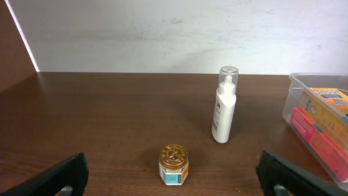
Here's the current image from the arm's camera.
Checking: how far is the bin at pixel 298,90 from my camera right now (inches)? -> It's about 14.0in away.
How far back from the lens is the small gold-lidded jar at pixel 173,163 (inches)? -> About 9.7in.
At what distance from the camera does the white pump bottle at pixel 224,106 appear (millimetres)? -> It's about 297mm away.
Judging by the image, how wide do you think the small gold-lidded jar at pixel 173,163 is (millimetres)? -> 42mm
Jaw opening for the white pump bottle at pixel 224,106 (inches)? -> That'd be about 1.3in.
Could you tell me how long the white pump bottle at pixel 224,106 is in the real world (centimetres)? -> close to 14.5cm
